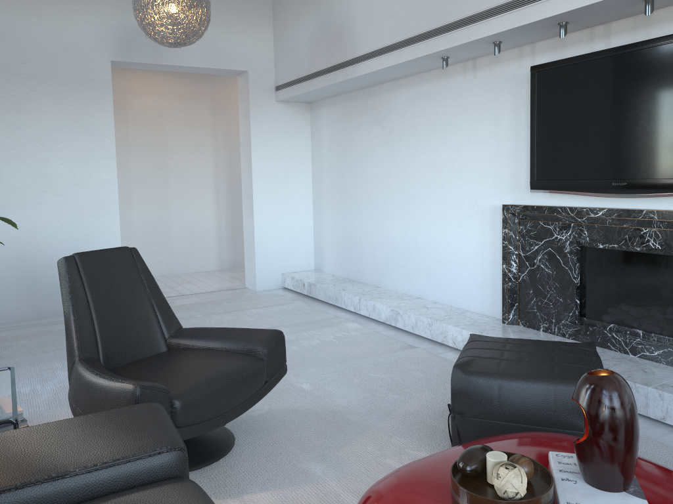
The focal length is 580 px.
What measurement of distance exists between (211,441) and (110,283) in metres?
0.81

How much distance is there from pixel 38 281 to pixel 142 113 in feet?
8.48

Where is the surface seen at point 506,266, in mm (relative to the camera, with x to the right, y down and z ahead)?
(1075, 237, 3685)

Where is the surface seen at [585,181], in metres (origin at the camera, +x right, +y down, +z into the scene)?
(1.32, -0.25, 3.09)

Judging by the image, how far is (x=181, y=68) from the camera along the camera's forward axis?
215 inches

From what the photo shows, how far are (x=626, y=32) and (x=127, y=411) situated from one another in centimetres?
289

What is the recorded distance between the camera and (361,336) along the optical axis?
4044 millimetres

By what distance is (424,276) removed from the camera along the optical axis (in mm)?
4535

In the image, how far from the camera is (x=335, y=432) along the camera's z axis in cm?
254

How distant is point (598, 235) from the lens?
10.3ft

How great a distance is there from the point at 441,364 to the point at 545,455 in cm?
176

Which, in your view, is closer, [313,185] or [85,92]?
[85,92]

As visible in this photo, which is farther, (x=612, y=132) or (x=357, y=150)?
(x=357, y=150)

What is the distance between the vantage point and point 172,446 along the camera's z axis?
1.57 m

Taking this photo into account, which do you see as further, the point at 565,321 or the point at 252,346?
the point at 565,321

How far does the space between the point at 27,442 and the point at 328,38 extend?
399 centimetres

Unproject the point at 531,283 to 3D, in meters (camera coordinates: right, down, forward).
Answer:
(1.20, 0.33, 3.57)

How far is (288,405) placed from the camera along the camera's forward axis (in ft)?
9.33

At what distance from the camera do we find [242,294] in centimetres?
566

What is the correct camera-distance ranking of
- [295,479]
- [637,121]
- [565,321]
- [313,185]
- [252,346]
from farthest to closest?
[313,185], [565,321], [637,121], [252,346], [295,479]

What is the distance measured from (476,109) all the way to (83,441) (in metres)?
3.19

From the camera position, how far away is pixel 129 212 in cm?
672

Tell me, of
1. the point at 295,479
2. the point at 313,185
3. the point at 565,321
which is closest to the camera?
the point at 295,479
